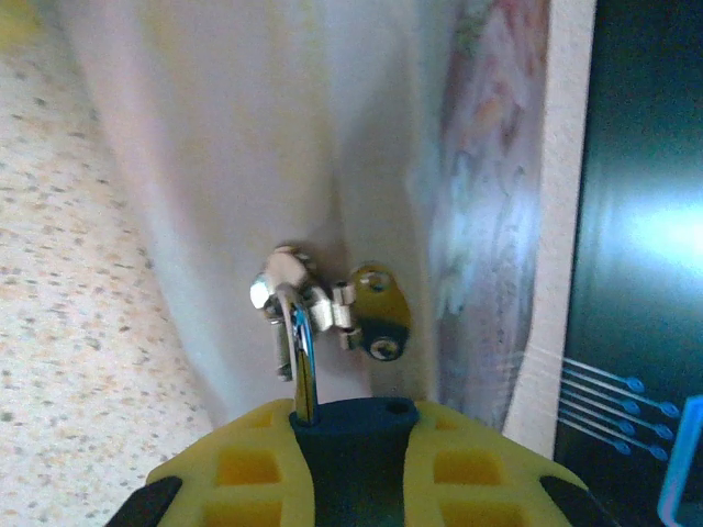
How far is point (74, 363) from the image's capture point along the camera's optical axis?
16.8 centimetres

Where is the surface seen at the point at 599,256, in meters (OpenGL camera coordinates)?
(0.294, 0.014, -0.510)

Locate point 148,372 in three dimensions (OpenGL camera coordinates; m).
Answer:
(-0.090, -0.046, -0.189)

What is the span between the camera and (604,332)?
1.775 feet

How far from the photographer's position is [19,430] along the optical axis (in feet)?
0.526

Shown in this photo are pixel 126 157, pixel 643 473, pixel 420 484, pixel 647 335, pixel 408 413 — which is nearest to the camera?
pixel 420 484

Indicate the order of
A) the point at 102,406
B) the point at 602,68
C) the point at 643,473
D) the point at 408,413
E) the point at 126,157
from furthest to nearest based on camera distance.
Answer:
the point at 643,473 → the point at 602,68 → the point at 102,406 → the point at 126,157 → the point at 408,413

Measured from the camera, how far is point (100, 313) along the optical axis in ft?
0.558

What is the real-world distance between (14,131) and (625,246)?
545 mm

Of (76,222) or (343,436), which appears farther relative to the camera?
(76,222)

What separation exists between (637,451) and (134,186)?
2.239ft

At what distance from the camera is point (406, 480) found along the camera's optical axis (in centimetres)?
6.2

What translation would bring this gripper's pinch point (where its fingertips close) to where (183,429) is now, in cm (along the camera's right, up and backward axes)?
(-8.4, -4.4, -11.6)

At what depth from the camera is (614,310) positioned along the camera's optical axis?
0.521 meters

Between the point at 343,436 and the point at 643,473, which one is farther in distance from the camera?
the point at 643,473

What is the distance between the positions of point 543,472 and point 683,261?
0.505 metres

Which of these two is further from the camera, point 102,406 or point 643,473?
point 643,473

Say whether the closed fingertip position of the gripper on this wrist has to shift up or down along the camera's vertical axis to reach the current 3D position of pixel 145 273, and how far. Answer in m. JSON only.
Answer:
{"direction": "up", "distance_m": 0.032}

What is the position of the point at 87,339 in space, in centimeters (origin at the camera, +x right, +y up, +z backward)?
(-10.5, -2.8, -16.9)

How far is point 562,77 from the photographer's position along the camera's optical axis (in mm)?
391

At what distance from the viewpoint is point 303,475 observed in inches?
2.47

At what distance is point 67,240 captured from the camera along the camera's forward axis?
0.156 metres

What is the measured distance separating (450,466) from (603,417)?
2.097 ft

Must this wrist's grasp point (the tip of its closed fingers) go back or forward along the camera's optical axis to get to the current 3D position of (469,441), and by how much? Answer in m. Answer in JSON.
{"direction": "back", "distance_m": 0.021}

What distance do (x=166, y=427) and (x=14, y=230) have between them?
0.356 feet

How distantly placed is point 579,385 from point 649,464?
0.129 meters

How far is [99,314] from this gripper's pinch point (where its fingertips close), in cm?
12.9
